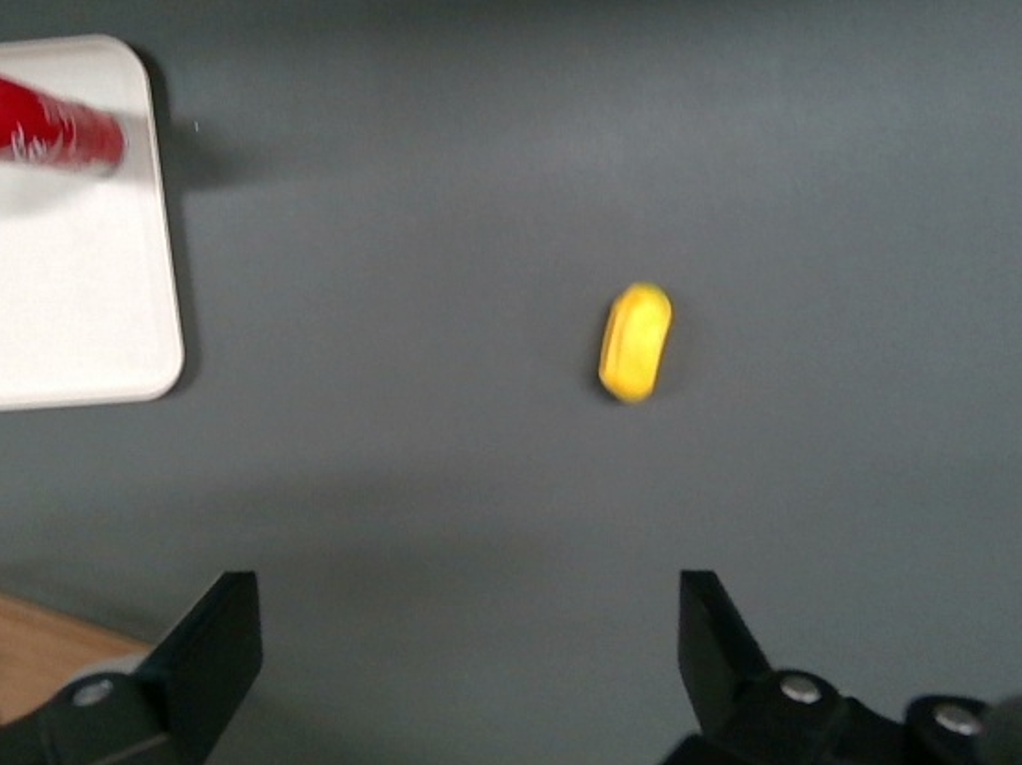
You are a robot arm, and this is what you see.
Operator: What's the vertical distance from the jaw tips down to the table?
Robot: approx. 39 centimetres
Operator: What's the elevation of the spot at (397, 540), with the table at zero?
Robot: approx. 0 centimetres
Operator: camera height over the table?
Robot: approx. 54 centimetres
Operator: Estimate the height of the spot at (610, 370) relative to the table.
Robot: approx. 4 centimetres
